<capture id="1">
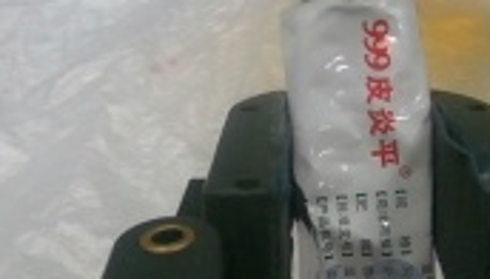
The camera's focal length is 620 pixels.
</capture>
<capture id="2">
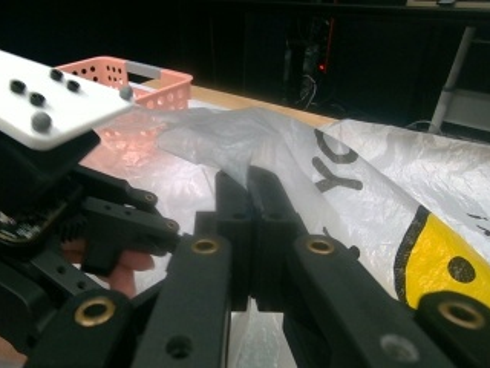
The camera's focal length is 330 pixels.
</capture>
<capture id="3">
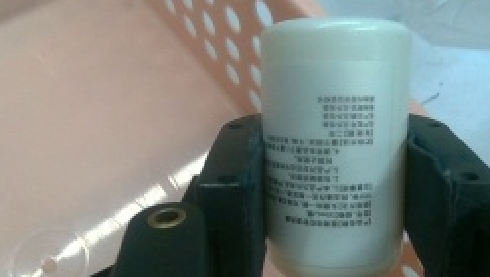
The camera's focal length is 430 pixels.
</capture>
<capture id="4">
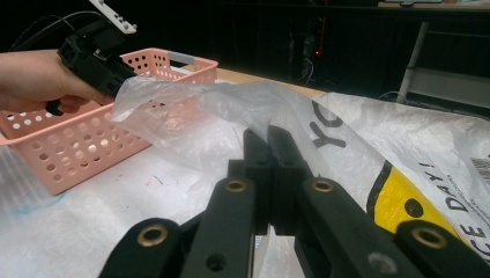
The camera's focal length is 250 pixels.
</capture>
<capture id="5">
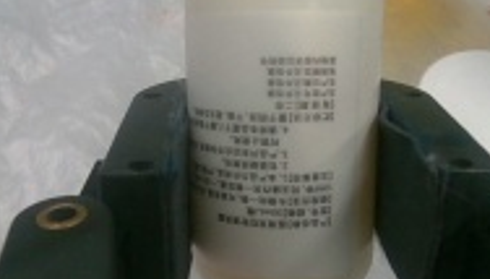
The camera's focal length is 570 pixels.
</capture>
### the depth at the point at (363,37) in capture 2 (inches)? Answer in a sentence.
The point at (363,37) in capture 2 has a depth from the camera of 65.6 in.

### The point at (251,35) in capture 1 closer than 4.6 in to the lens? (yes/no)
no

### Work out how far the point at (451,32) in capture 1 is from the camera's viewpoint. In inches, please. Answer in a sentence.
From the lens, the point at (451,32) in capture 1 is about 8.2 in away.

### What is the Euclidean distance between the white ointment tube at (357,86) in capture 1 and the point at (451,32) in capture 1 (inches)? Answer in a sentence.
A string stretched from the white ointment tube at (357,86) in capture 1 to the point at (451,32) in capture 1 would measure 5.0 in.

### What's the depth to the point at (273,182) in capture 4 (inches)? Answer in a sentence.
The camera sees the point at (273,182) in capture 4 at a depth of 3.3 in.

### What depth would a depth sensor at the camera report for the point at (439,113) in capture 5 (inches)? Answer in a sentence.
From where the picture was taken, the point at (439,113) in capture 5 is about 3.9 in away.

